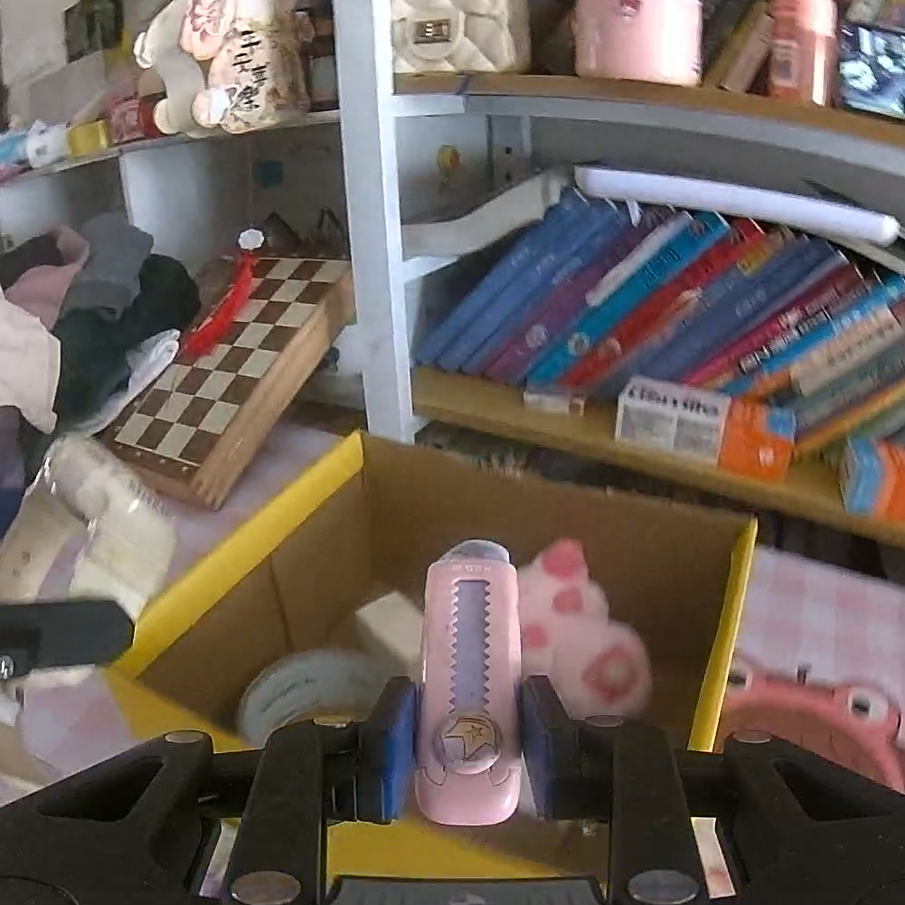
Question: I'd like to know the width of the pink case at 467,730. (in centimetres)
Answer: It's about 2.1 centimetres across.

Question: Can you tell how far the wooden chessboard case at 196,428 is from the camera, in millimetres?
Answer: Close to 535 millimetres.

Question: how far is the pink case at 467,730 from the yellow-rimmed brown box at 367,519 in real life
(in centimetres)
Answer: Close to 30.8 centimetres.

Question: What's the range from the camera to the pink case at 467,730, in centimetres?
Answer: 13.6 centimetres.

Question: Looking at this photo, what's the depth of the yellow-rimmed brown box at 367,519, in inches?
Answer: Approximately 17.1 inches.

